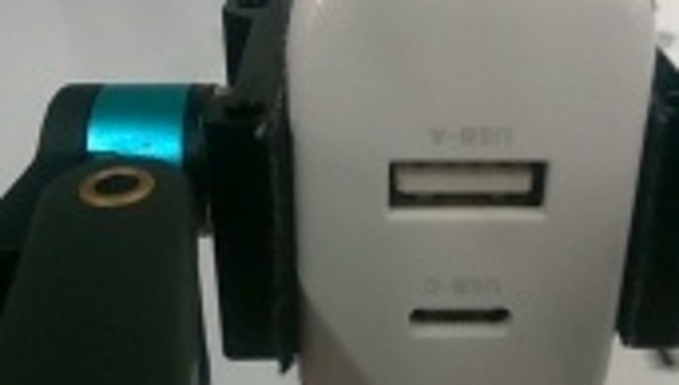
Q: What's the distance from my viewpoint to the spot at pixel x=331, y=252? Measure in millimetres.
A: Somewhere near 88 millimetres.
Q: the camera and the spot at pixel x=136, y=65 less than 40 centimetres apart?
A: Yes
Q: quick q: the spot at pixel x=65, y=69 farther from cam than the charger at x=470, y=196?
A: Yes
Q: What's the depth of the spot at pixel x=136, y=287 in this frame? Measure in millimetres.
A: The spot at pixel x=136, y=287 sits about 65 millimetres away.
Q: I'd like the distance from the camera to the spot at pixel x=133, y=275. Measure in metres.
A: Approximately 0.067 metres.
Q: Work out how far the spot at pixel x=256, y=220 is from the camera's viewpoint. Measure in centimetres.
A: 8.6 centimetres or so.
